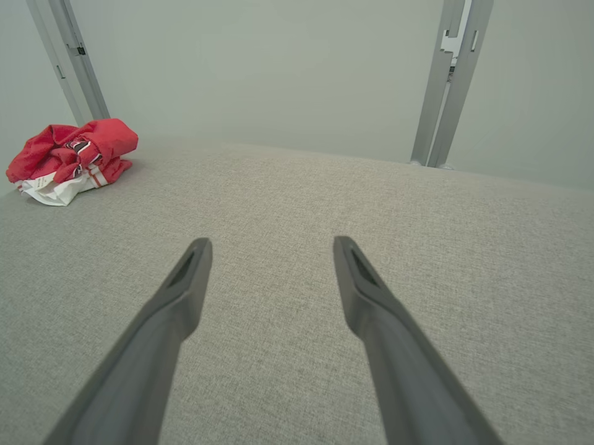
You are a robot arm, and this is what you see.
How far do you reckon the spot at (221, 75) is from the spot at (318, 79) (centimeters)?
26.3cm
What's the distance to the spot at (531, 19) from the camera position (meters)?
0.543m
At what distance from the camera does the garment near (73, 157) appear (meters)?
0.363m
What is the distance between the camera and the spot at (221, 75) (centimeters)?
78.1cm
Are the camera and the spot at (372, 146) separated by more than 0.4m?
Yep
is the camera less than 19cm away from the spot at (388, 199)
Nope
